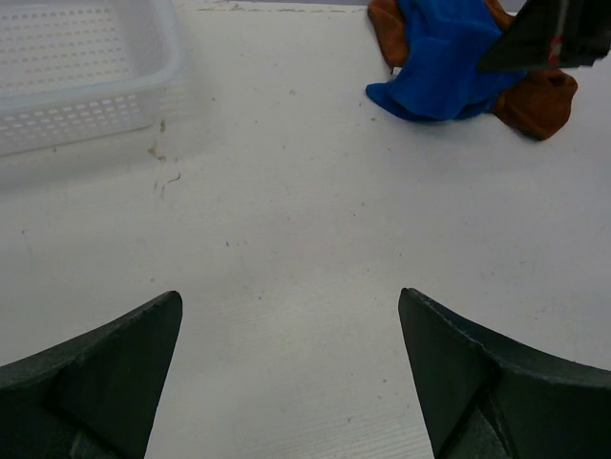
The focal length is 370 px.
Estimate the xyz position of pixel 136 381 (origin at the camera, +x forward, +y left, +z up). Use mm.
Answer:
(107, 51, -43)

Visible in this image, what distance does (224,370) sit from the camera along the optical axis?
0.332 m

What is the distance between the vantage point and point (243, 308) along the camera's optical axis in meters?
0.355

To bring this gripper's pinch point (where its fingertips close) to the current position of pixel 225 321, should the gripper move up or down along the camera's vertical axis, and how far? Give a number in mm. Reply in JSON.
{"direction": "down", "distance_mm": 59}

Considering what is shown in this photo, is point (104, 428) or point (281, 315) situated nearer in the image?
point (104, 428)

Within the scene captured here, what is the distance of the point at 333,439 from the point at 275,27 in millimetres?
496

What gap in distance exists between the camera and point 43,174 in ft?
1.179

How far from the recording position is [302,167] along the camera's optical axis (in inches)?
16.82

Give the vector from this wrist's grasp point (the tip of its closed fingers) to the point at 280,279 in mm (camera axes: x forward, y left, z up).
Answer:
(225, 23, -23)

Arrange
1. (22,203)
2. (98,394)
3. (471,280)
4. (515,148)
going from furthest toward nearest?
1. (515,148)
2. (471,280)
3. (22,203)
4. (98,394)

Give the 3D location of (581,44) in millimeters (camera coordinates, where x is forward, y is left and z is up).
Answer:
(307, -225, 157)

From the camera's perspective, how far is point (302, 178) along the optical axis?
1.385 ft

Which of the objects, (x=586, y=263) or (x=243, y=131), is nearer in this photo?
(x=243, y=131)

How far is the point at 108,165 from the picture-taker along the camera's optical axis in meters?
0.377

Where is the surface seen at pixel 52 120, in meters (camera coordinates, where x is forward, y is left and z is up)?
(0.315, 0.223, 0.096)

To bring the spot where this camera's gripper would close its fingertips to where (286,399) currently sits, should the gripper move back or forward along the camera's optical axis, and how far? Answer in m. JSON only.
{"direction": "forward", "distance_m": 0.186}

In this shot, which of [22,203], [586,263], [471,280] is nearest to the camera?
[22,203]

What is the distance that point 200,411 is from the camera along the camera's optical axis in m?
0.315

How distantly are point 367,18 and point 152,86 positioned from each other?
377mm

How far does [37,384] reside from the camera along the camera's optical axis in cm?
6.7

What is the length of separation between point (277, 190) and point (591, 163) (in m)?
0.469

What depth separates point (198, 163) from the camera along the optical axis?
1.312 ft

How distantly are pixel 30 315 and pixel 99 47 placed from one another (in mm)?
303

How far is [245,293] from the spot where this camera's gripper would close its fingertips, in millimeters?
222

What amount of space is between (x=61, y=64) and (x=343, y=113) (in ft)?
1.060

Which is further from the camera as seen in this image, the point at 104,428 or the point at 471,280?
the point at 471,280

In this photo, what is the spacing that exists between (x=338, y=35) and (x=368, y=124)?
0.496 ft
